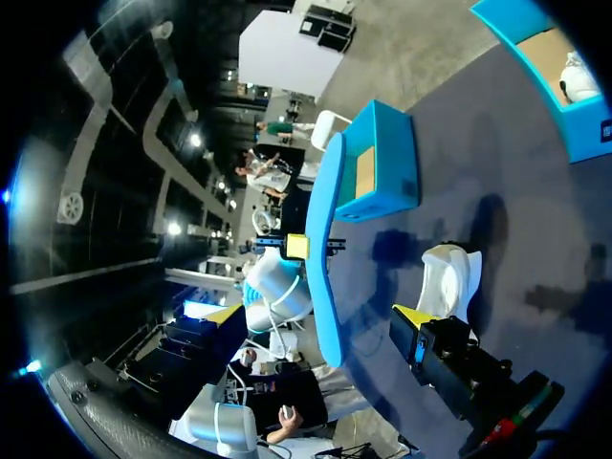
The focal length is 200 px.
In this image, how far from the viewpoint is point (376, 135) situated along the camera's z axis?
447 millimetres

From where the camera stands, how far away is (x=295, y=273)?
48.3 cm

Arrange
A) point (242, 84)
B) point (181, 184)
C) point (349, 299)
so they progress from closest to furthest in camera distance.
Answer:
point (349, 299), point (242, 84), point (181, 184)

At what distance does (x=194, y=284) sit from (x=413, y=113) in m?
7.08

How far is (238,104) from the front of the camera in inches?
220.23

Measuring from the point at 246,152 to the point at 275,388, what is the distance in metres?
2.48

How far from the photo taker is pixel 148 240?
14.553ft

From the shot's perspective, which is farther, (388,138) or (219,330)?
(388,138)

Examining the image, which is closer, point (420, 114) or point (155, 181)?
point (420, 114)

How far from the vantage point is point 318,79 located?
14.837 ft

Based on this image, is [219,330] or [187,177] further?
[187,177]

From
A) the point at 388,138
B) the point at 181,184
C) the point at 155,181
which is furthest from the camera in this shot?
the point at 181,184

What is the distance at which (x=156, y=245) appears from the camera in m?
4.83

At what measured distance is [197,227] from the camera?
21.121 ft

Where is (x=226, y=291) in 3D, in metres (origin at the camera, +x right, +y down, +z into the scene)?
(-3.016, 1.811, 5.850)

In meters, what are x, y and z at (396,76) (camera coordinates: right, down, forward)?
(0.902, -1.857, 1.690)

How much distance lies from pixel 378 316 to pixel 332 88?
5.47m

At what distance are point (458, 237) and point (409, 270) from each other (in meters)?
0.17

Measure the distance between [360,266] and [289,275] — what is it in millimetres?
344

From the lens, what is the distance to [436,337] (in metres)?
0.07

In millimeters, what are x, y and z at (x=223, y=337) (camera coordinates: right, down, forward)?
(-46, 49, 80)

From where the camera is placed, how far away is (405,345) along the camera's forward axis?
0.09 metres

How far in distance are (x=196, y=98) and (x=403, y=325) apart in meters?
7.90
